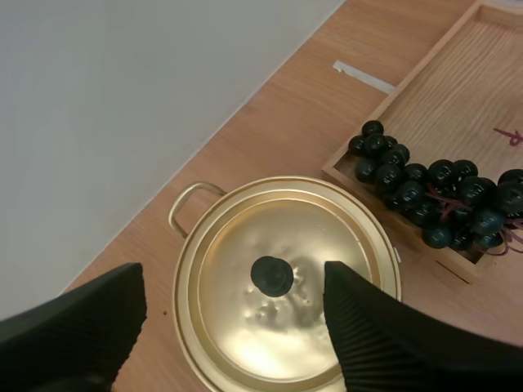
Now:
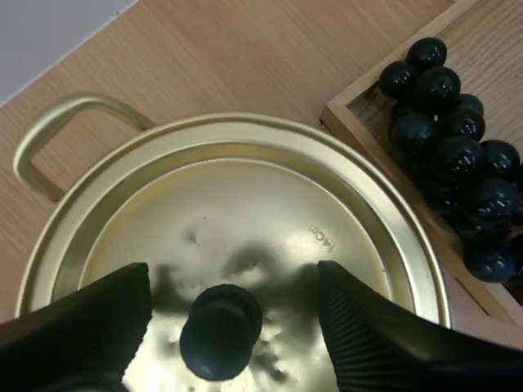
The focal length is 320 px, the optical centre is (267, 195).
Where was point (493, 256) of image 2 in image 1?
[437, 231]
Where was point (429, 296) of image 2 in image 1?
[384, 248]
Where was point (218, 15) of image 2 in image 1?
[254, 136]
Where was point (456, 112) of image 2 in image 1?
[385, 153]
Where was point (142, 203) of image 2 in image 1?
[226, 232]
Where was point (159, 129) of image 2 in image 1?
[231, 193]
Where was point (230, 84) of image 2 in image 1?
[266, 171]
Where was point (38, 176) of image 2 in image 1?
[177, 225]
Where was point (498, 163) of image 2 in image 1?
[414, 174]
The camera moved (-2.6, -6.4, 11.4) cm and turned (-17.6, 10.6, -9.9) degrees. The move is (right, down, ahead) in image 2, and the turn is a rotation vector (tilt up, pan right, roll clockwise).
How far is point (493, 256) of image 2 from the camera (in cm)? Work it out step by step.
In image 1: (437, 231)
Lens distortion: small
With the camera's turn undone = (437, 231) rotated by (17.6, -10.6, 9.9) degrees = (367, 155)
Disparity in x = 367 - 493 = -126 px
Pixels from centre = 367 - 267 = 100 px
Depth = (focal length * move right - pixels from centre * move ahead) / disparity = (320 * (-2.6) - 100 * 11.4) / (-126) = (-832 - 1140) / (-126) = -1972 / (-126) = 15.7 cm
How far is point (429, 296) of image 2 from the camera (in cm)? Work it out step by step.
In image 1: (384, 248)
Lens distortion: small
With the camera's turn undone = (384, 248) rotated by (17.6, -10.6, 9.9) degrees = (318, 162)
Disparity in y = 162 - 296 = -134 px
Pixels from centre = 162 - 195 = -33 px
Depth = (focal length * move down - pixels from centre * move ahead) / disparity = (320 * (-6.4) - (-33) * 11.4) / (-134) = (-2048 - (-376.2)) / (-134) = -1671.8 / (-134) = 12.5 cm
